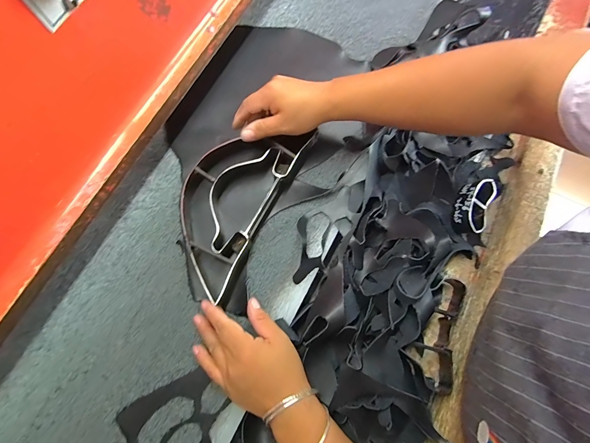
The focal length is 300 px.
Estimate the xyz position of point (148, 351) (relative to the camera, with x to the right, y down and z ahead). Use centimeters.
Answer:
(-18.0, 15.9, 36.6)

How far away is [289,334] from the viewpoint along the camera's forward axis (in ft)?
1.156

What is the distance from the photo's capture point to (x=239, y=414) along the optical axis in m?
0.344

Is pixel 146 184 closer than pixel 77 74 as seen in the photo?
No

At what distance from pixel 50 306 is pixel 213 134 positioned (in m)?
0.311

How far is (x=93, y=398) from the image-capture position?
35.0cm

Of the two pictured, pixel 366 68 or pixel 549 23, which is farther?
pixel 549 23

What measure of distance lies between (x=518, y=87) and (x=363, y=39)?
29.8 centimetres

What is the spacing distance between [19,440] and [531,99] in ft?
2.136

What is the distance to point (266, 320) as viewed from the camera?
1.143ft

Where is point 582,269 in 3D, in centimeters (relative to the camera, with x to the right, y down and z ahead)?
(19.3, 3.2, 20.0)

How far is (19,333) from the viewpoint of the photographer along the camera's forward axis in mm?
359

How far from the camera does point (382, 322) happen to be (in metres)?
0.350

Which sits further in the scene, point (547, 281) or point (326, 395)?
point (326, 395)

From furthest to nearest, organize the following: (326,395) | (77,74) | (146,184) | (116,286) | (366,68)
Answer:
(366,68) > (146,184) > (116,286) > (326,395) > (77,74)

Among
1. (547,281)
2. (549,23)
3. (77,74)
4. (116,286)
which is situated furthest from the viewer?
(549,23)

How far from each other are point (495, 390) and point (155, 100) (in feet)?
1.510

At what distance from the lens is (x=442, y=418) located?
334 mm

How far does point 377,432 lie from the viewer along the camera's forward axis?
1.124 feet

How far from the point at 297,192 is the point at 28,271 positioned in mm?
323

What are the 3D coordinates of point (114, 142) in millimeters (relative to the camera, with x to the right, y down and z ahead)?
(-224, -99, 371)

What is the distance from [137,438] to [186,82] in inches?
17.42

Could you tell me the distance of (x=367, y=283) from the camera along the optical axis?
390 millimetres
